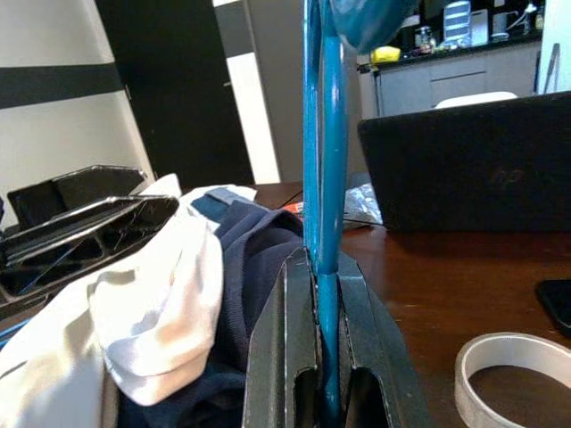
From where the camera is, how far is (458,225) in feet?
1.36

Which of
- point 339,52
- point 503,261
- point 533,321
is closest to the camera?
point 339,52

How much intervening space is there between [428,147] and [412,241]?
0.14 meters

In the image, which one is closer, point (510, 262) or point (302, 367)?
point (302, 367)

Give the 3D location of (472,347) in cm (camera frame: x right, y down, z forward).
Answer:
(13.9, 10.2, 26.5)

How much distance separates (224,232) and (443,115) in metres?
0.22

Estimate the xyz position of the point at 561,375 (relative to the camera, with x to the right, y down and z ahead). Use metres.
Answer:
(0.194, 0.116, 0.250)

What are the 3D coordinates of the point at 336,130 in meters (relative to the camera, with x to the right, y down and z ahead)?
(0.009, -0.014, 0.062)

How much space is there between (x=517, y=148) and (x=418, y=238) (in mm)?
161

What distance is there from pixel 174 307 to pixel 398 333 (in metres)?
0.14

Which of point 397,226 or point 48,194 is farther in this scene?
point 397,226

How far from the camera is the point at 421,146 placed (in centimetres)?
35.5

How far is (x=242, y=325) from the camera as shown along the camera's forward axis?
20.2cm

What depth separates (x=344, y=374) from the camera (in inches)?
2.66

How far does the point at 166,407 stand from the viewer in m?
0.18

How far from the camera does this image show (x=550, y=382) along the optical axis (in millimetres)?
253

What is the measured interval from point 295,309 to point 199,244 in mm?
160

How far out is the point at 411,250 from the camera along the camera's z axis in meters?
0.43

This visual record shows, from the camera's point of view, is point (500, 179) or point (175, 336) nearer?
point (175, 336)

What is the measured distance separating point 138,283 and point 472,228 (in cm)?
37.0

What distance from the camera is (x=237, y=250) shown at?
0.24 m

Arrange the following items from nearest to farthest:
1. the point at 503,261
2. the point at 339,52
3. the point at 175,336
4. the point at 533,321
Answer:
the point at 339,52
the point at 175,336
the point at 533,321
the point at 503,261

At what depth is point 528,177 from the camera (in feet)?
1.13
